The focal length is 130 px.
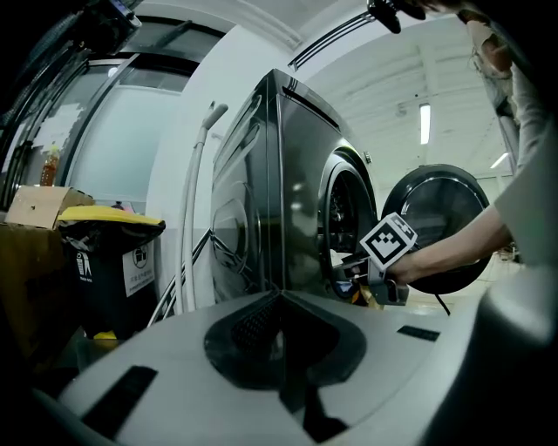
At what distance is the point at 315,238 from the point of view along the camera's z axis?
0.641 feet

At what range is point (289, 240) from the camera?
0.165 meters

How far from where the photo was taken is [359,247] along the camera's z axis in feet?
1.661

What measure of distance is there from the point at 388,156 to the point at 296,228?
477.1 centimetres

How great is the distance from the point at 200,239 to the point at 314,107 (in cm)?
59.3

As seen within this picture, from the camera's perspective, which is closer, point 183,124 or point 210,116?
point 210,116

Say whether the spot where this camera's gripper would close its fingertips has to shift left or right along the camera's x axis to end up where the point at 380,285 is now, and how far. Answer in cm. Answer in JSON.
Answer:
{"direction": "right", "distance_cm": 18.1}

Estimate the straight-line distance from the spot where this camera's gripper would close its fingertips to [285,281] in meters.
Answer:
0.051

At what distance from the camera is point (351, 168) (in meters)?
0.354

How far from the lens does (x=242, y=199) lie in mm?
254

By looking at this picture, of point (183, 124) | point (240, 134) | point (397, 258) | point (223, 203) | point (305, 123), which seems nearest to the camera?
point (397, 258)

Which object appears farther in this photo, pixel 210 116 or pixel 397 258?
pixel 210 116

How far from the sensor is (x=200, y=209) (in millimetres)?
745

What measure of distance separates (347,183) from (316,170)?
1.026 ft

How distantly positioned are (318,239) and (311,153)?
144mm

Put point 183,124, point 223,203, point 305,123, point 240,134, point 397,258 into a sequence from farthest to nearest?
point 183,124
point 223,203
point 240,134
point 305,123
point 397,258

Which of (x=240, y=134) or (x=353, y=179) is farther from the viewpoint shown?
(x=353, y=179)

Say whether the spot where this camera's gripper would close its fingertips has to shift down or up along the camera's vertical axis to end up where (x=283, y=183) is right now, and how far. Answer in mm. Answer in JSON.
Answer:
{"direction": "up", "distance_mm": 110}

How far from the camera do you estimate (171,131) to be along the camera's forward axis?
1.944 feet

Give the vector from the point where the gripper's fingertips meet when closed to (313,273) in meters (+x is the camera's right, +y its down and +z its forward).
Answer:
(0.047, 0.018, 0.083)

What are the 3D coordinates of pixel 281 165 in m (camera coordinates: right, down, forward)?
(0.005, -0.083, 0.166)

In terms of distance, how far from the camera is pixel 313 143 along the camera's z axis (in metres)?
0.206

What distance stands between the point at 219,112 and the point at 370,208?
62.3 centimetres

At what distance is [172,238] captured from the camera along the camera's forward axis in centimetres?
56.8

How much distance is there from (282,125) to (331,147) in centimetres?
13.0

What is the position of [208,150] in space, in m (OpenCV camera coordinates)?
(-0.481, -0.540, 0.785)

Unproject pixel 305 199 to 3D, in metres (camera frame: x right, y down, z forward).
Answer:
(0.040, -0.039, 0.186)
